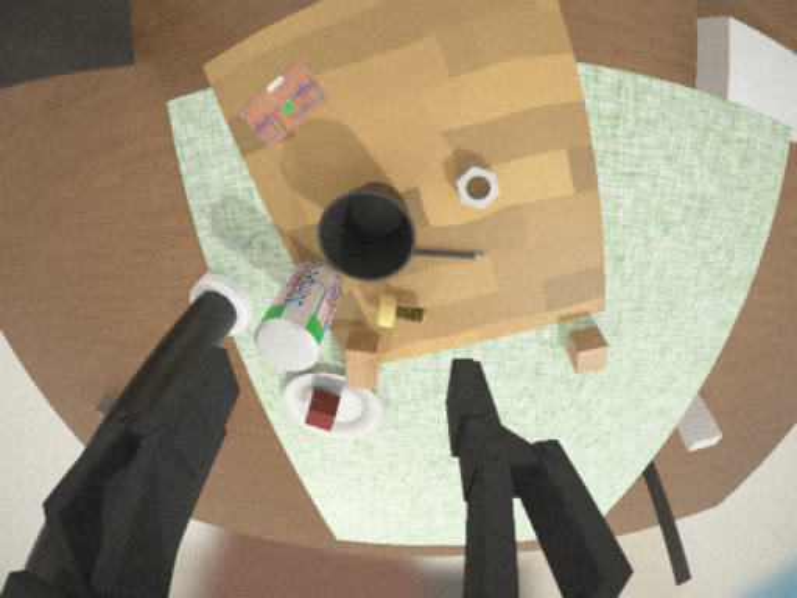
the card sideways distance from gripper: Left by 9.9 cm
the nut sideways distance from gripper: Right by 10.4 cm
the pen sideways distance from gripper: Right by 7.2 cm
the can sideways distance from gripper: Left by 7.3 cm
